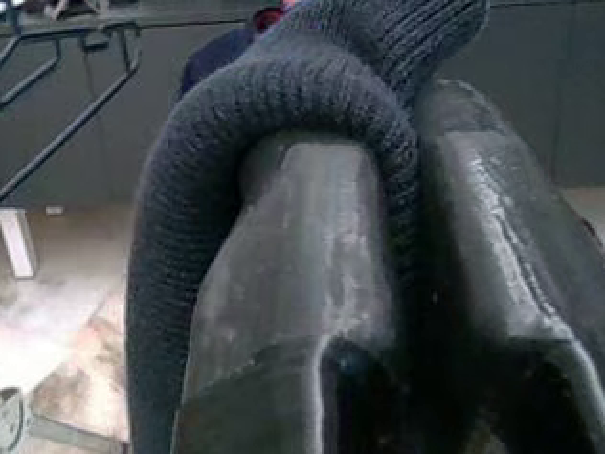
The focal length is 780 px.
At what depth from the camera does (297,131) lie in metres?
0.078

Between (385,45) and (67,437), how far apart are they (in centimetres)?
103.0

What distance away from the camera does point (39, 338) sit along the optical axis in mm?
1425

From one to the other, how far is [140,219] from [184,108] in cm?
1.6

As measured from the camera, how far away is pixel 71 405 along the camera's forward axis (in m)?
1.277

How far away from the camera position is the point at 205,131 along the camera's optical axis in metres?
0.081

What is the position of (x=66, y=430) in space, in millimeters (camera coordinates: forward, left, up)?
(1012, 305, -258)

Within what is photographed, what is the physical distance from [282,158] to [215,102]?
0.011 metres

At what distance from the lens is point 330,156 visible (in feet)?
0.243

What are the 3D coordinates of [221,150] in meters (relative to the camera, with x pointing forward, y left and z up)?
(0.080, 0.009, 0.008)

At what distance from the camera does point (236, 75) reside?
0.081m

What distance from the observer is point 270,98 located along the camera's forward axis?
7.7cm

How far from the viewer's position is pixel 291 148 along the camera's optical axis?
76mm

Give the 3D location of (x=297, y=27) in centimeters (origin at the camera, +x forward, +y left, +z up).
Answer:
(9.1, 0.1, 2.4)

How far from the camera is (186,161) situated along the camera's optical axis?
0.083 m
